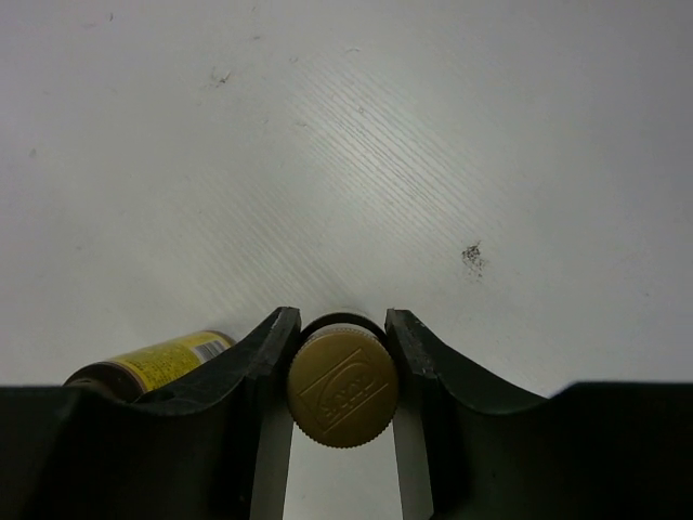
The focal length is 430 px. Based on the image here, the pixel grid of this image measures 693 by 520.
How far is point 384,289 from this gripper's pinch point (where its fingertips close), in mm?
104

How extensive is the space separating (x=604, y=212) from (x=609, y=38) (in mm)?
103

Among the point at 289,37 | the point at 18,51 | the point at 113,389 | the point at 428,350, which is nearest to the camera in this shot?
the point at 428,350

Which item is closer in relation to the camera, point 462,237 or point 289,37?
point 462,237

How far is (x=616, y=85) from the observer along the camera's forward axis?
243 millimetres

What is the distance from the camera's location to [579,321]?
236mm

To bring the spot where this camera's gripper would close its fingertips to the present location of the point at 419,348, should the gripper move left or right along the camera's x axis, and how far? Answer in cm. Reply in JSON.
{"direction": "right", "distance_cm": 1.8}

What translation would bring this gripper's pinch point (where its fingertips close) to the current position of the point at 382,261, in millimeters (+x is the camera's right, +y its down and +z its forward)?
(23, -19, 103)

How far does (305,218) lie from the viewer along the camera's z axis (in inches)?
10.20

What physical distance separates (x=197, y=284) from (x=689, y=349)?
0.925 feet

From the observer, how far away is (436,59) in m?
0.257

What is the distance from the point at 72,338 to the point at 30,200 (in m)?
0.097

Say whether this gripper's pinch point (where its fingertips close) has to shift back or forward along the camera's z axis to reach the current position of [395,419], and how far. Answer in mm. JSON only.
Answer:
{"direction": "back", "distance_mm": 26}

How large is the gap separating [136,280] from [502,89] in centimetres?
25.3

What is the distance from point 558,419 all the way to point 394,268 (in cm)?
21.5

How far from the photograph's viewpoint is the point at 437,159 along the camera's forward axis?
0.252 metres

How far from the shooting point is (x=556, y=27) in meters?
0.250

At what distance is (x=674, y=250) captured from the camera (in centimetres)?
23.3

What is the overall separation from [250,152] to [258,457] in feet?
0.708

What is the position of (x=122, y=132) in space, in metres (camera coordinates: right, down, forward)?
(-0.145, -0.083, 0.278)

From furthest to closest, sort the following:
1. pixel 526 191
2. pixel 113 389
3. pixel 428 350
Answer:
1. pixel 526 191
2. pixel 113 389
3. pixel 428 350

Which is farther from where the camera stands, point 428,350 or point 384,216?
point 384,216

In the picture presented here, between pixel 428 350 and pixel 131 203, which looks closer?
pixel 428 350

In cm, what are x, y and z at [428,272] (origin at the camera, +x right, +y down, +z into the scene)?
(5.0, 0.8, 24.8)

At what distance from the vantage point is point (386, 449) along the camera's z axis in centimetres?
24.3

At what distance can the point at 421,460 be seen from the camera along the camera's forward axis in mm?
82

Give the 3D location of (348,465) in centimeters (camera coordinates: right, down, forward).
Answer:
(0.3, 12.0, 24.5)
